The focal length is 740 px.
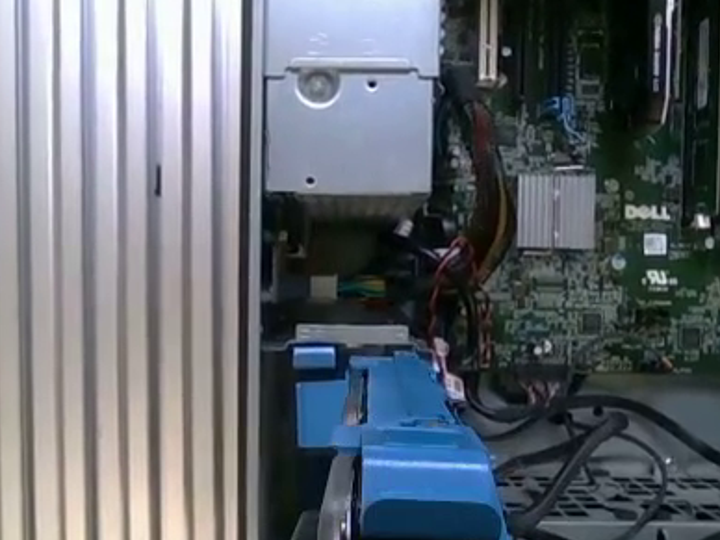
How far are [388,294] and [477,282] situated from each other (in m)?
0.044

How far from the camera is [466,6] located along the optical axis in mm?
425

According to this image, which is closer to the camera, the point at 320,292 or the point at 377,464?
the point at 377,464

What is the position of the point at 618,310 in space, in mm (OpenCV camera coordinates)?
(148, 24, 426)

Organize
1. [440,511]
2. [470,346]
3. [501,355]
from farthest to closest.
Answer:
[501,355] → [470,346] → [440,511]

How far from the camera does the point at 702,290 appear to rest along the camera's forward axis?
0.431 m

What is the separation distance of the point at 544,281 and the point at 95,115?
0.283 metres

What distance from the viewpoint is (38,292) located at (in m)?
0.433

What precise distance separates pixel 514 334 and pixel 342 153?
0.193 metres

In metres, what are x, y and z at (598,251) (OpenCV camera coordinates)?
(0.136, -0.010, 0.427)

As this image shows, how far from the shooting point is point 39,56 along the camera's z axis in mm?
440

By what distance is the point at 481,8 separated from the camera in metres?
0.420

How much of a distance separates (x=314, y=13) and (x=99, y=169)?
21.7cm

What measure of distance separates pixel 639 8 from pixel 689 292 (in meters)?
0.161

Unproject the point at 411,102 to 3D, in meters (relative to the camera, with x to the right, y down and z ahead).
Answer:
(0.019, -0.062, 0.280)

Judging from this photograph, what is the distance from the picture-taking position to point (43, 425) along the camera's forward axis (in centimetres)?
43.1

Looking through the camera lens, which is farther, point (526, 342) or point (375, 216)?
point (526, 342)

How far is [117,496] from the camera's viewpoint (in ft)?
1.418

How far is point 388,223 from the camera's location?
38.0cm

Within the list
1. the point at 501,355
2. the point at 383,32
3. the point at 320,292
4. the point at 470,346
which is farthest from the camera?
the point at 501,355

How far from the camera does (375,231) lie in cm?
39.8

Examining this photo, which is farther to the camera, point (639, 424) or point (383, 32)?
point (639, 424)

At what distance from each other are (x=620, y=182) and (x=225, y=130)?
233 mm
